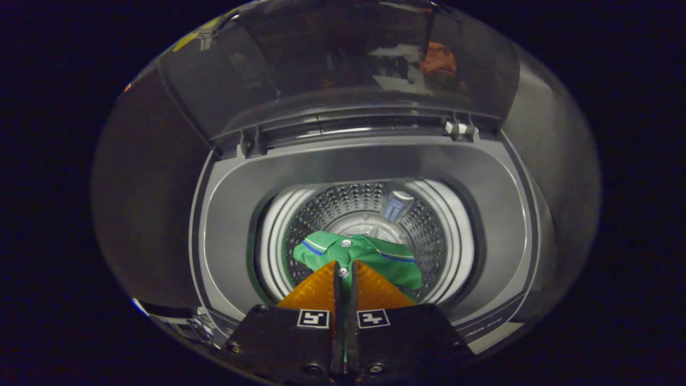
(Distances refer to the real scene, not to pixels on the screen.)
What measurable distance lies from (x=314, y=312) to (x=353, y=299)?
0.100ft

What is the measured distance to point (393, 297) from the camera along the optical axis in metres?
0.086

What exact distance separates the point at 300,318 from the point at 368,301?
43 mm

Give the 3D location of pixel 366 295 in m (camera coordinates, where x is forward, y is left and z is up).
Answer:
(0.090, -0.012, -0.072)

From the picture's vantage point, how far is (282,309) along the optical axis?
6.5 cm

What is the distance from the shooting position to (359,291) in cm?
9.5

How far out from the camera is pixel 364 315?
64 millimetres

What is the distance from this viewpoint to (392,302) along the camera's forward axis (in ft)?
0.267

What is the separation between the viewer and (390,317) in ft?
0.198

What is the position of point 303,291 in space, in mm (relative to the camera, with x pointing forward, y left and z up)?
(96, 30, -74)

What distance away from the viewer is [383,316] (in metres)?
0.061

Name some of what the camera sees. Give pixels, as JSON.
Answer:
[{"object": "small pale clip", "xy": [458, 128]}, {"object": "green shirt", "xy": [386, 260]}, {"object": "smooth raised vane", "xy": [397, 206]}, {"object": "drum", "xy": [429, 236]}, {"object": "washing machine", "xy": [225, 214]}]

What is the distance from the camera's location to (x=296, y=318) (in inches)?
2.28
